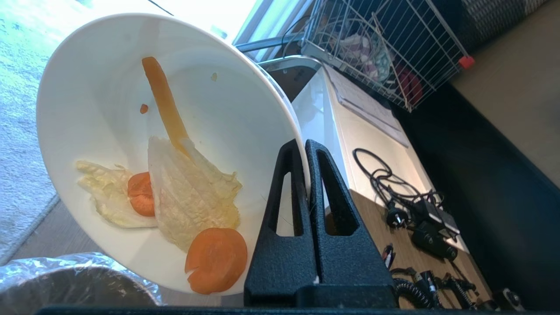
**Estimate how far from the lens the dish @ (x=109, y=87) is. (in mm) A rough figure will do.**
164 mm

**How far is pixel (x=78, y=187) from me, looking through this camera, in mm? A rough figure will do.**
172 mm

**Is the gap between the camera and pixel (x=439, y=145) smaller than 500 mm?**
Nope

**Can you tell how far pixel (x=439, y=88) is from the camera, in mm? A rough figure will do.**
987 mm

